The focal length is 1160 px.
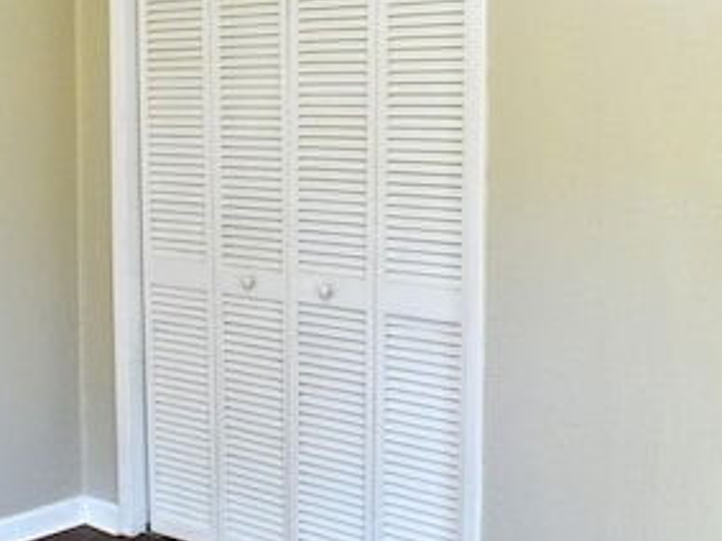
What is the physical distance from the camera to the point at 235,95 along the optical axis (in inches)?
131

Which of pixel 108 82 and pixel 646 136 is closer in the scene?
pixel 646 136

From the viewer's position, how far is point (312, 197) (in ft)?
10.5

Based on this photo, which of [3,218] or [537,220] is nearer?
[537,220]

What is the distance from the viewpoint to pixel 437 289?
2966 mm

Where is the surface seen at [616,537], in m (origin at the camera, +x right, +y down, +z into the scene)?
(0.59, 0.61, 2.69)

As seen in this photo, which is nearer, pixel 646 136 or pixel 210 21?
pixel 646 136

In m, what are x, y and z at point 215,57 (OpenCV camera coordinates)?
(-0.42, -0.62, 3.36)

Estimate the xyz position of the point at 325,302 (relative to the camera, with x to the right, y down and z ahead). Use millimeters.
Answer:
(-99, 87, 3192)

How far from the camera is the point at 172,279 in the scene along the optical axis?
356 cm

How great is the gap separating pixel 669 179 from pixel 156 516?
203 centimetres

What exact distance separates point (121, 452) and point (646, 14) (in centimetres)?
214

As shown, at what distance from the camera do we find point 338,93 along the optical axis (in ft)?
10.2

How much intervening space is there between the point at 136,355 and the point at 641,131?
182 centimetres

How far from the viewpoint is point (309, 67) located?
3146 millimetres

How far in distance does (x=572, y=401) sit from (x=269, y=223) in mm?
1047

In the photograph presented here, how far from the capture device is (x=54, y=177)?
3.67 meters

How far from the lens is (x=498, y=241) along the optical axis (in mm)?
2799

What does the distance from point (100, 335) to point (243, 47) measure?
1085mm

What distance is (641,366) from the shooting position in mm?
2614

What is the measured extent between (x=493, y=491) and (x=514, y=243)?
2.02 ft
